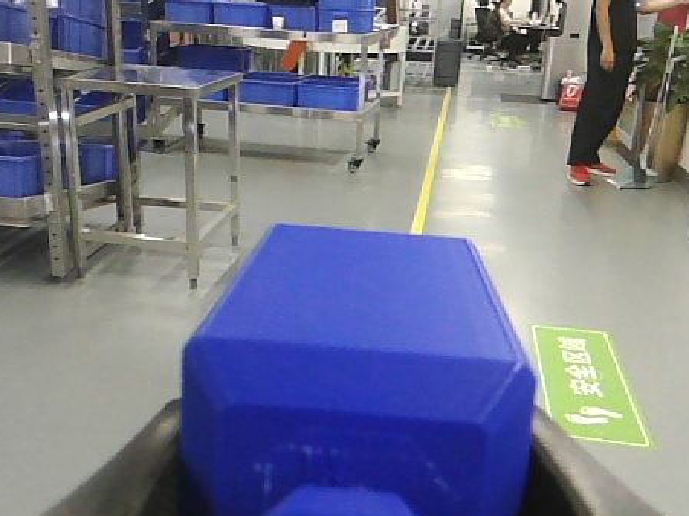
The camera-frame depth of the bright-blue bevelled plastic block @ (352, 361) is 3.7 inches.
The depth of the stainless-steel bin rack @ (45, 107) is 105.7 inches.
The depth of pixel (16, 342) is 95.8 inches.
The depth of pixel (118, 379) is 87.7 inches.
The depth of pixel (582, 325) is 108.6 inches.
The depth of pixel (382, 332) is 4.0 inches.
